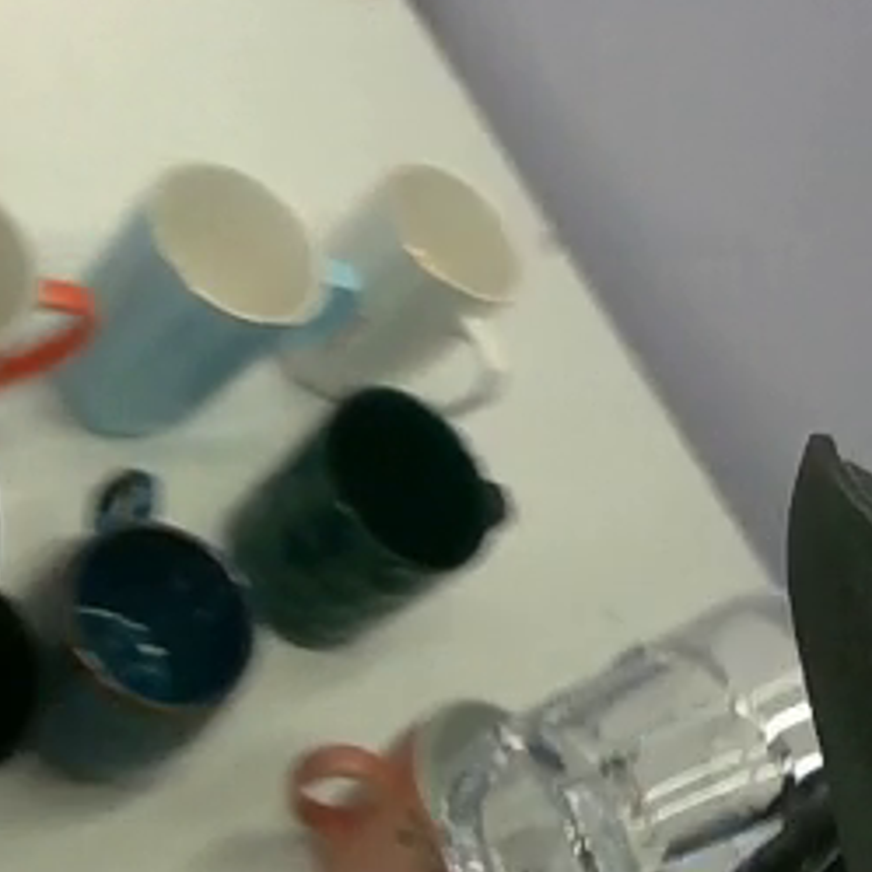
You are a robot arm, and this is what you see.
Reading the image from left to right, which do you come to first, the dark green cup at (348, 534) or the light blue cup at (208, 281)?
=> the light blue cup
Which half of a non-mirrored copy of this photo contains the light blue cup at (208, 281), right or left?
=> left
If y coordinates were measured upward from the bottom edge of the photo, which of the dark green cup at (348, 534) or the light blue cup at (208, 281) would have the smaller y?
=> the dark green cup
